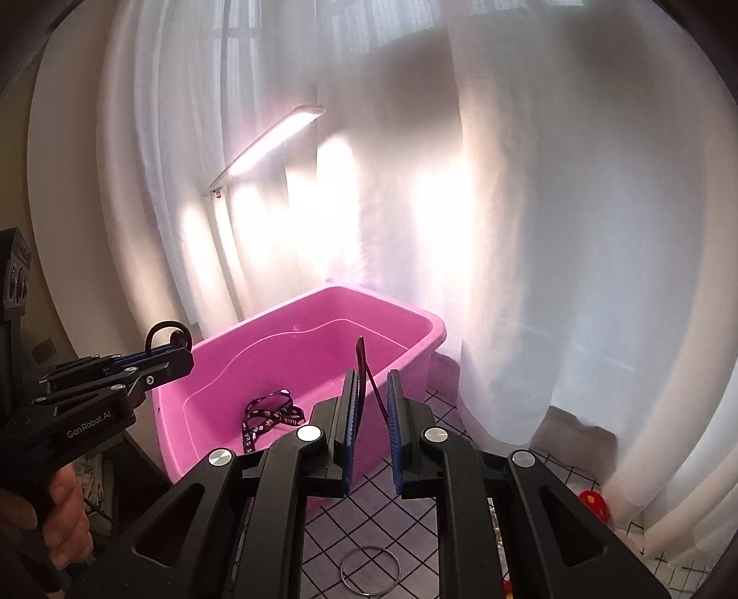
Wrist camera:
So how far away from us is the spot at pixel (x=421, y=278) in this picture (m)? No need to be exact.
0.42 m.
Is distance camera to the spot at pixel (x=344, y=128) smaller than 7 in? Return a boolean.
False
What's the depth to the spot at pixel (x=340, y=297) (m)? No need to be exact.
0.49 m.
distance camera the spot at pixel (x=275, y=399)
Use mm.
453 mm.
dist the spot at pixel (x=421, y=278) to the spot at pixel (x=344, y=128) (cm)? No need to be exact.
25 cm.
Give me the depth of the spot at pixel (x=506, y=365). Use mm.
264 mm.
